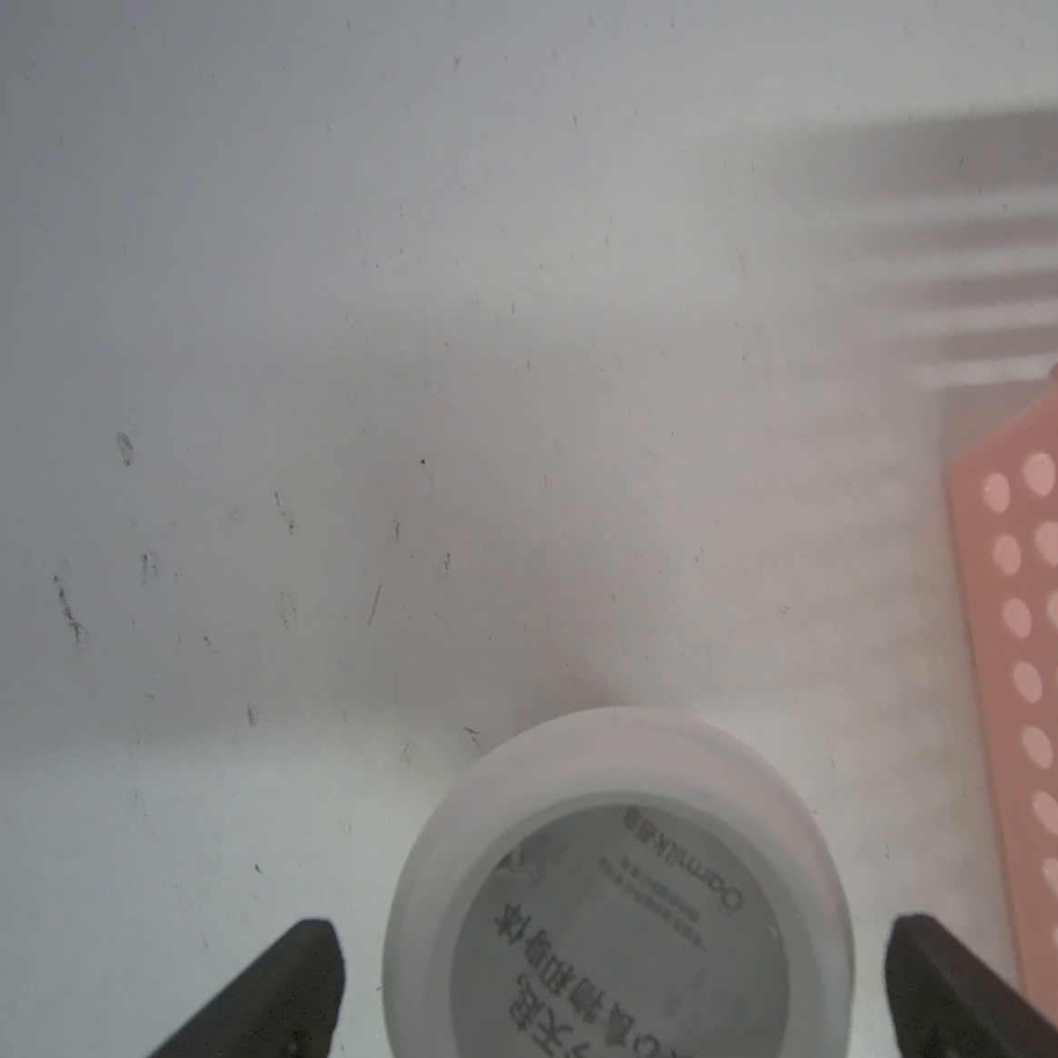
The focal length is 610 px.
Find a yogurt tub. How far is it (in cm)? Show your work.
Position in the image: (522, 989)
Endpoints: (394, 900), (844, 900)
Apparent size = 844 - 394 = 450 px
True size: about 6.8 cm
Depth = focal length * true size / apparent size = 610 * 6.8 / 450 = 9.2 cm
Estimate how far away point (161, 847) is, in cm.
16.0
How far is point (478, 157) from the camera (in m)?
0.186
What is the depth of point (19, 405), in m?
0.171
